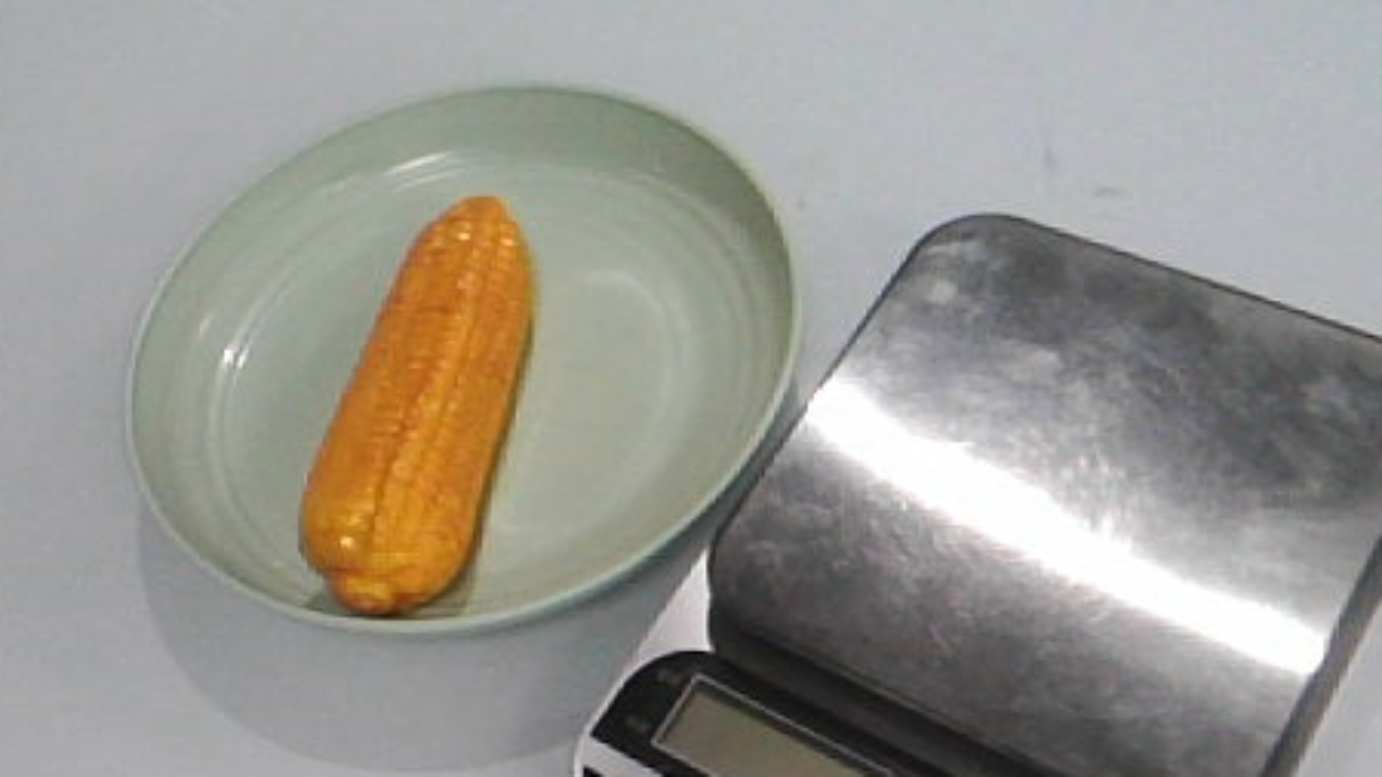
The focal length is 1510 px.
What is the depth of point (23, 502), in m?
0.465
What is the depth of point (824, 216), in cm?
47.2
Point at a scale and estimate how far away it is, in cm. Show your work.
Location: (1033, 597)
Edges: (772, 456), (1294, 757)
Span in pixels = sqrt((1294 - 772)^2 + (757 - 456)^2) = 603 px
Physical span: about 13.6 cm
Distance = focal length * physical span / span in pixels = 1510 * 13.6 / 603 = 34.1 cm
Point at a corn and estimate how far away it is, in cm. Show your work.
Location: (400, 474)
Edges: (350, 383), (504, 426)
Span in pixels = sqrt((504 - 350)^2 + (426 - 383)^2) = 160 px
Physical span: about 4.3 cm
Distance = focal length * physical span / span in pixels = 1510 * 4.3 / 160 = 40.6 cm
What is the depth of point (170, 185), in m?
0.531
